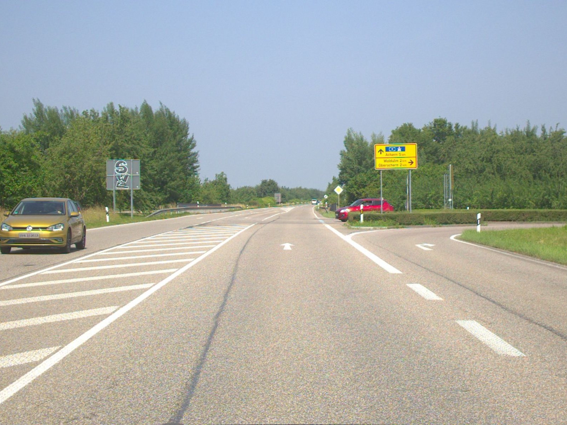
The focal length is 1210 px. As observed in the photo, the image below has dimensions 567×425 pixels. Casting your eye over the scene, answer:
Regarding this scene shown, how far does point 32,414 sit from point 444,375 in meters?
3.57

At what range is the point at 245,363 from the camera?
1080 centimetres

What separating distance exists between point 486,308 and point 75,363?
695 centimetres

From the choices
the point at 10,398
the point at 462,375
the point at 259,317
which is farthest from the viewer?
the point at 259,317

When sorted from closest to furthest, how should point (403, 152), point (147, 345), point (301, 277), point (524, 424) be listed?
point (524, 424) < point (147, 345) < point (301, 277) < point (403, 152)

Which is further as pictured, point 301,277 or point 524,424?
point 301,277

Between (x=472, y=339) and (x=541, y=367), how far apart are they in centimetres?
206

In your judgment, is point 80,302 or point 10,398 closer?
point 10,398

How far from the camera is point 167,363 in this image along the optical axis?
10.8 metres

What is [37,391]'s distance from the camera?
9.28 m

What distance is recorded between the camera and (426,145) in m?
63.3

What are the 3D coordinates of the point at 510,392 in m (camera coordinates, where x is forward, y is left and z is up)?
(9.37, -1.75, -1.38)

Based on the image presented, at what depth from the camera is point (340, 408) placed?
853cm

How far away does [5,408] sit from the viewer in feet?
28.1

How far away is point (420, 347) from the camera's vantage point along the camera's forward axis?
12.0 meters

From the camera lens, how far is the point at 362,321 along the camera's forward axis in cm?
1443

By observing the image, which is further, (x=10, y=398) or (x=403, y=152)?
(x=403, y=152)

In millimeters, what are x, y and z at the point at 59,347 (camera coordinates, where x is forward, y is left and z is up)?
(11819, 2174, -1305)

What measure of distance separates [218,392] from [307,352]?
7.96 ft

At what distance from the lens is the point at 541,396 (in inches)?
360

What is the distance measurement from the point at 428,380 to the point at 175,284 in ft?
34.1

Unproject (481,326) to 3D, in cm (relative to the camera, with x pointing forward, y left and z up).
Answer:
(1392, -228, -130)

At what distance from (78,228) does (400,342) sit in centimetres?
2053
